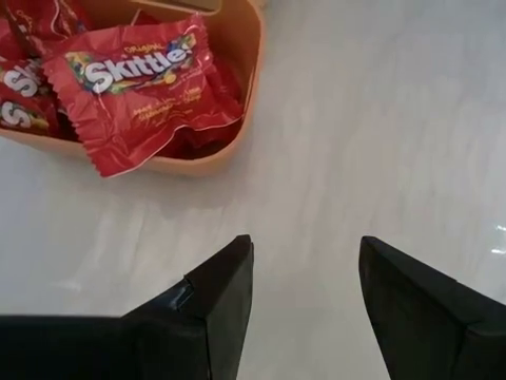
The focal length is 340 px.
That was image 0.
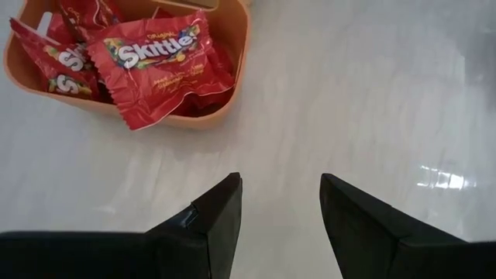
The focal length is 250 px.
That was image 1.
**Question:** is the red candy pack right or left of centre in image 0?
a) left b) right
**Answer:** a)

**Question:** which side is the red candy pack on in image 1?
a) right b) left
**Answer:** b)

